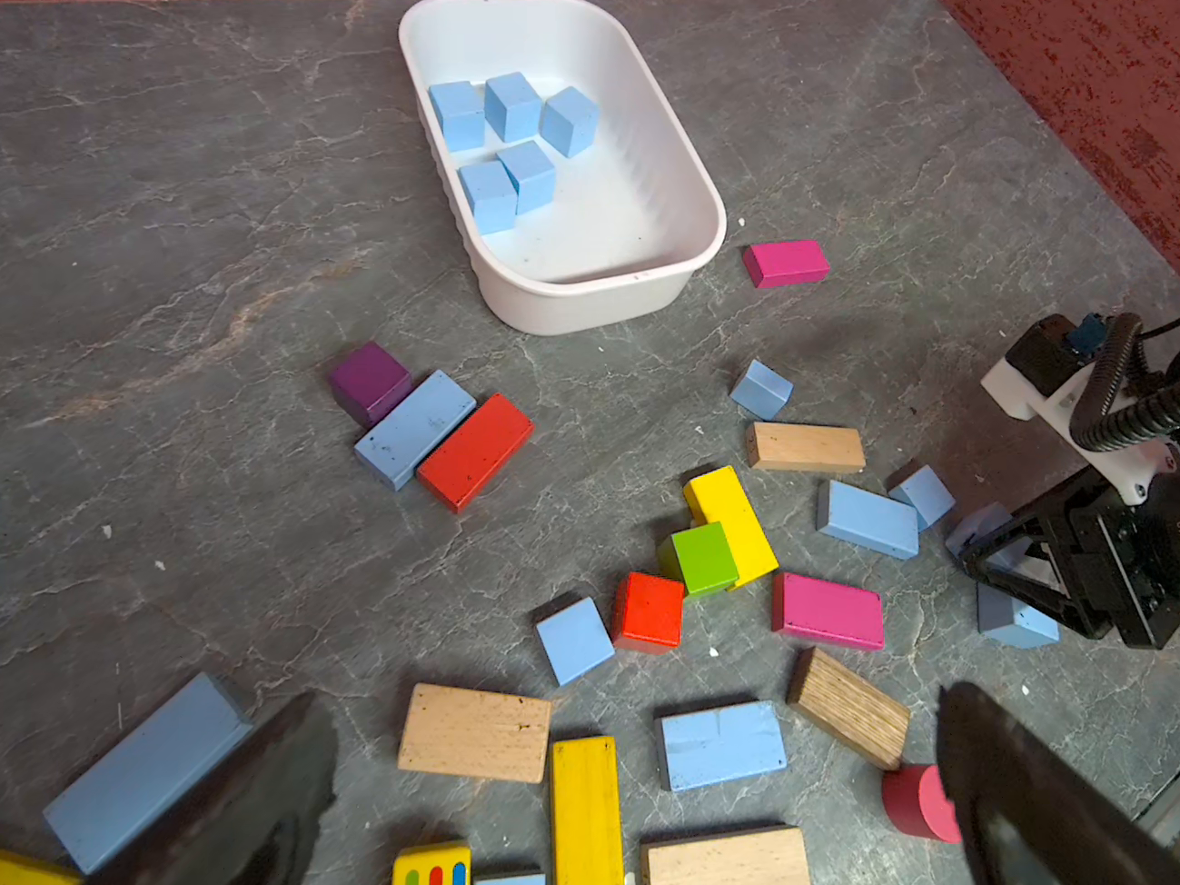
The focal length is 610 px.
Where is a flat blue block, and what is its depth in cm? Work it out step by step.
Pixel: (718, 745)
Edges: (665, 755), (781, 735)
Size in pixels = sqrt((781 - 665)**2 + (755 - 735)**2) = 118 px
Actual size ~ 5.9 cm
Distance = focal length * actual size / size in pixels = 610 * 5.9 / 118 = 30.5 cm
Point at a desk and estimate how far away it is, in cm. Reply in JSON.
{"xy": [100, 208], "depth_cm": 35.6}
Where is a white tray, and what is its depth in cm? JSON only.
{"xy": [574, 303], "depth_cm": 34.5}
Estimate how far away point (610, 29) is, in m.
0.458
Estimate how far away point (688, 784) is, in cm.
28.3
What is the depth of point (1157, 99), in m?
0.633
